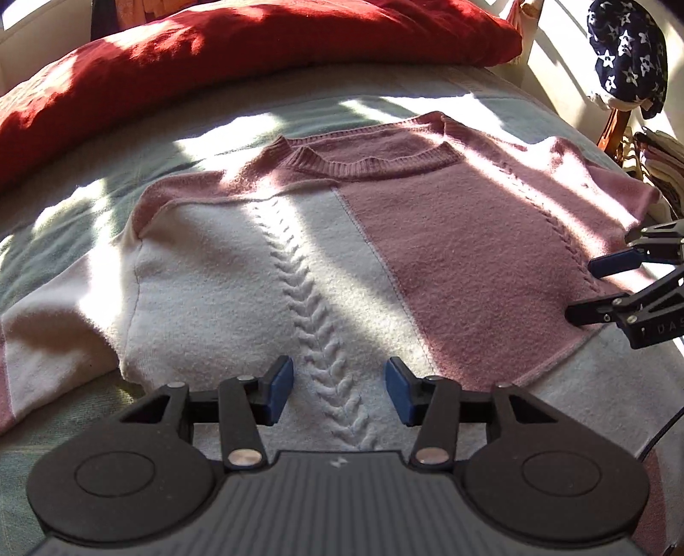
**Depth to point 278,57, please. Use a full sentence.**
By my estimate, point 278,57 is 41.3 cm from the camera.

**I'd like the distance from the camera to the sweater at pixel 325,240. Use a full sentence.**
The sweater at pixel 325,240 lies at roughly 21.9 cm from the camera.

**please estimate depth for the long pillow at pixel 214,51
Use a full sentence.**
The distance between the lens and the long pillow at pixel 214,51 is 35.9 cm.

**Length of the straight line joining the sweater at pixel 325,240 and the long pillow at pixel 214,51? Use a full sentence.**
Taking depth into account, the sweater at pixel 325,240 and the long pillow at pixel 214,51 are 40.0 cm apart.

**At what distance from the camera does point 564,223 appear? Tell me briefly.**
Point 564,223 sits 24.4 cm from the camera.

